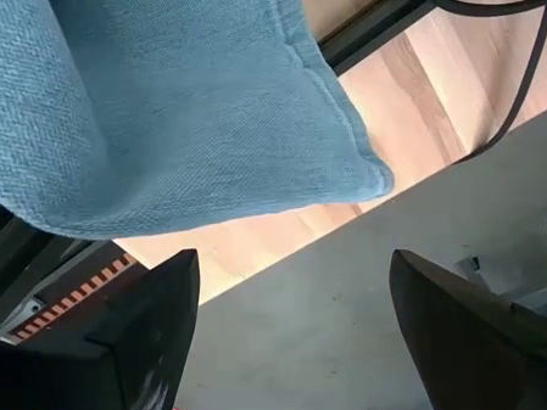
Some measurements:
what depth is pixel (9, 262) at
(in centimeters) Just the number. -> 13.4
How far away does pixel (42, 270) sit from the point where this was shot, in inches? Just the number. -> 5.5
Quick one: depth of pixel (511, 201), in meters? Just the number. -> 1.225
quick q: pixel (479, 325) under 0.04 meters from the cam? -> no
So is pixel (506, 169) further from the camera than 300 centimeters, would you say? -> no
